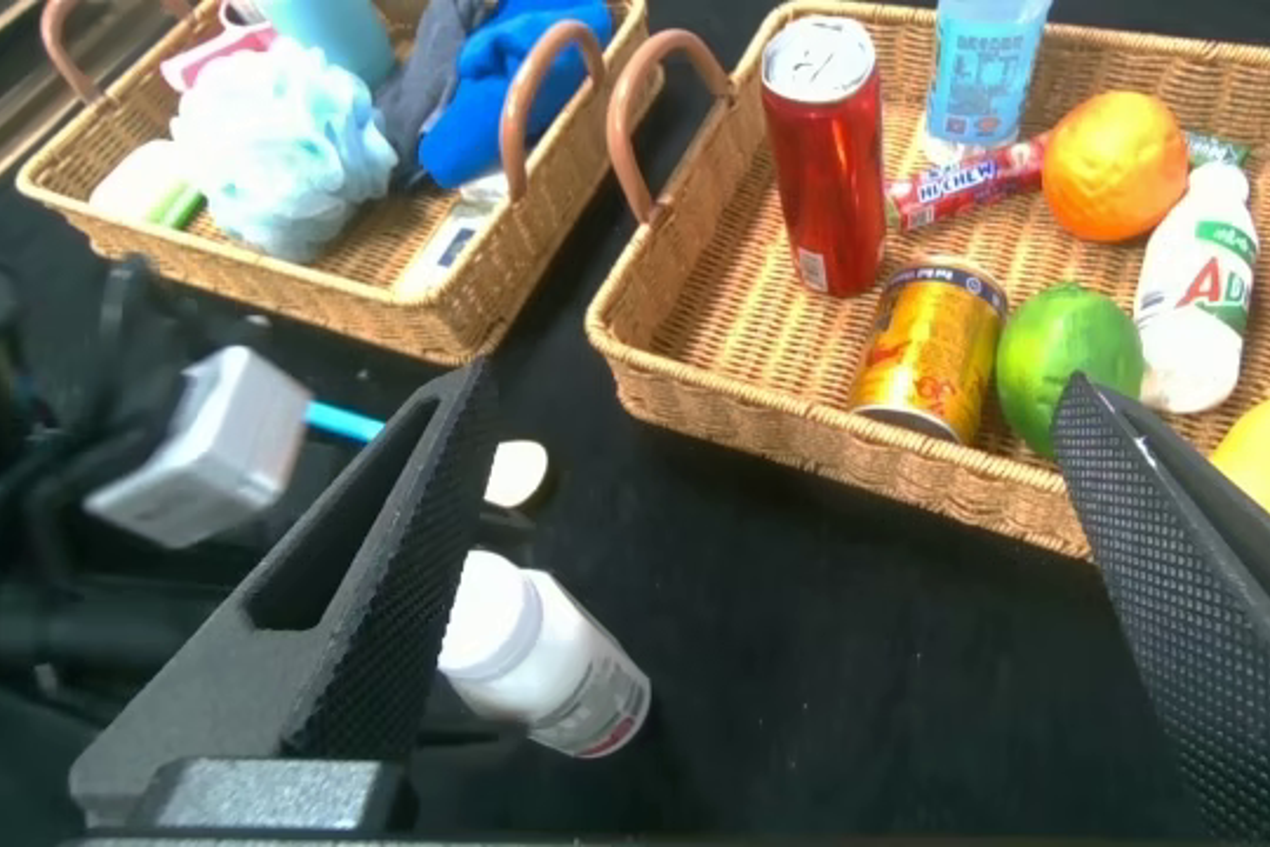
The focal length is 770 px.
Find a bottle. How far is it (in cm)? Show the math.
Pixel: (537, 671)
Opposite edges: (517, 723), (573, 599)
Size in the image = √((573 - 517)² + (723 - 599)²) = 136 px
Actual size ≈ 4.8 cm
Depth = focal length × actual size / size in the image = 770 × 4.8 / 136 = 27.2 cm
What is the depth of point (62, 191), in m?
0.578
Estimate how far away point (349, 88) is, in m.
0.516
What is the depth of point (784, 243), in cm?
49.3
